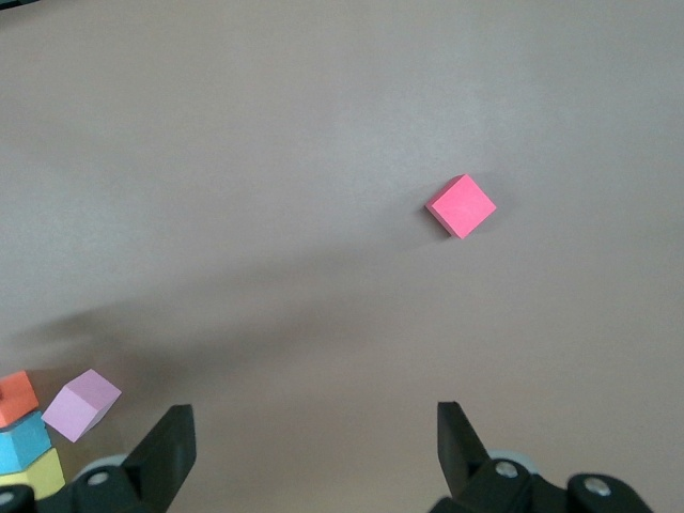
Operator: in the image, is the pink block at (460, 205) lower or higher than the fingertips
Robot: higher
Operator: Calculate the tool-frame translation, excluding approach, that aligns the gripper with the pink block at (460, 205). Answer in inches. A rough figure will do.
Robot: 6 right, 3 up
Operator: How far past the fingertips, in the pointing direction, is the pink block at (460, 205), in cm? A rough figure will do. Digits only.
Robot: 37
